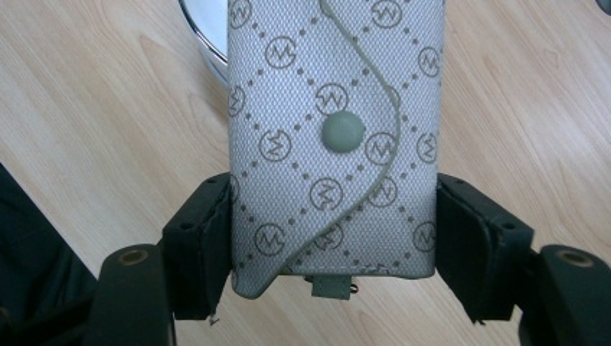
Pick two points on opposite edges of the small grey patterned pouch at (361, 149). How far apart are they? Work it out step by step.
True size ≈ 5.4 cm
Endpoints: (231, 149), (435, 149)
Size in the image = 435 - 231 = 204 px
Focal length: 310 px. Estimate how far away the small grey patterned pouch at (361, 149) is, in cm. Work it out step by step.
Depth = focal length * true size / size in the image = 310 * 5.4 / 204 = 8.2 cm
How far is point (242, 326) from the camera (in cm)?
23.3
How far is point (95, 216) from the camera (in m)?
0.22
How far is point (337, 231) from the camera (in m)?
0.08
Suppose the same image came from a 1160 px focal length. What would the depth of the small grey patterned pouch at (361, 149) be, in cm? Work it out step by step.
Depth = focal length * true size / size in the image = 1160 * 5.4 / 204 = 30.7 cm
